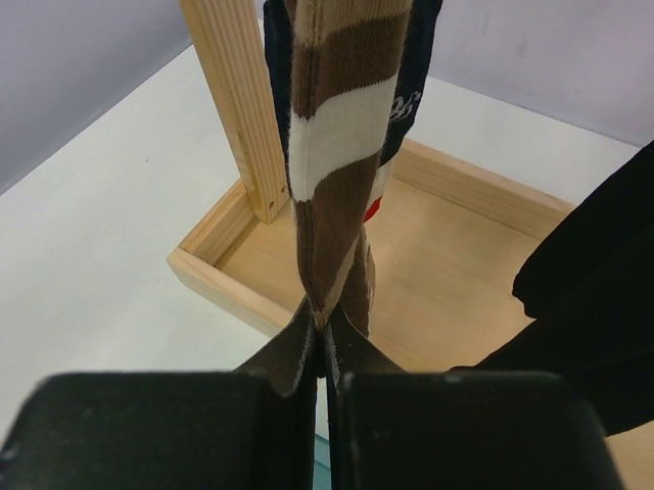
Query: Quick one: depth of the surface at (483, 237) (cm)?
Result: 40.5 cm.
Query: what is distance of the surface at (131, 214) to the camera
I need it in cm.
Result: 43.1 cm.
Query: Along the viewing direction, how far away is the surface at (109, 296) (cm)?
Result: 38.0 cm.
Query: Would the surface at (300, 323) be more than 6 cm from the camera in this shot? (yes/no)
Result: Yes.
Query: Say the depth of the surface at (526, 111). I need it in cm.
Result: 51.1 cm.
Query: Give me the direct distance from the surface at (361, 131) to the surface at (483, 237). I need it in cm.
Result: 35.1 cm.
